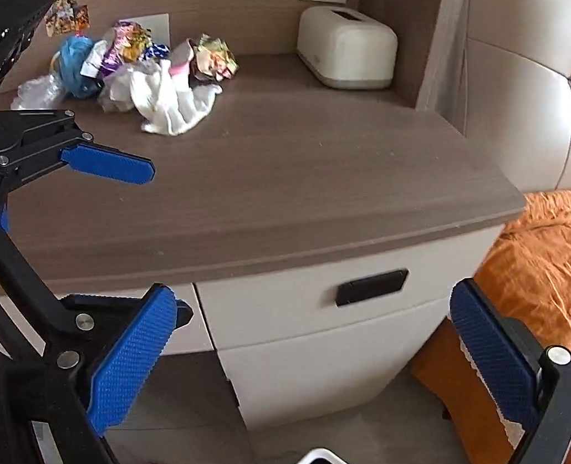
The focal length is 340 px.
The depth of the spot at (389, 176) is 0.298 m.
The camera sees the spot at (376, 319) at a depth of 0.391 m.
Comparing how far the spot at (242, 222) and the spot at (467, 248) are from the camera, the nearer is the spot at (242, 222).
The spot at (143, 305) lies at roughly 0.096 m from the camera.
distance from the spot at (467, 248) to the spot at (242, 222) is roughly 0.241 m
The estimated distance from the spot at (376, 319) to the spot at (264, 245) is 0.222 m.
